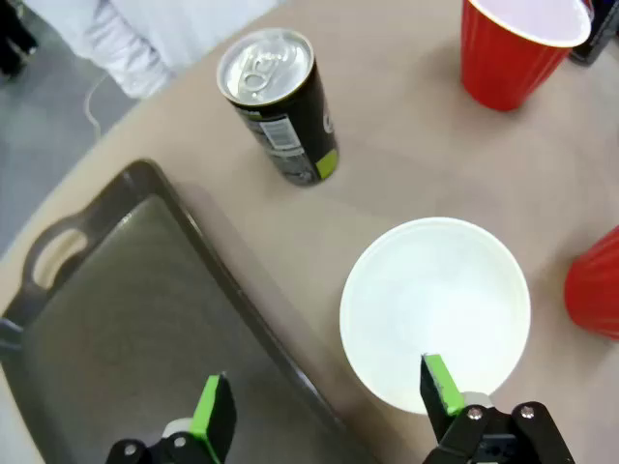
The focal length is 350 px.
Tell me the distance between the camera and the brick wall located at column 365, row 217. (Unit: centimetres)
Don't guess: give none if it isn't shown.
none
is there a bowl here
Yes.
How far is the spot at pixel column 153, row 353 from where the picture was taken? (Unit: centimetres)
25.4cm.
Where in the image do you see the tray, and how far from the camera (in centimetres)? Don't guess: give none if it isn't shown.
column 145, row 319, 26.2cm
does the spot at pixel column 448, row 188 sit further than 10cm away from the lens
Yes.
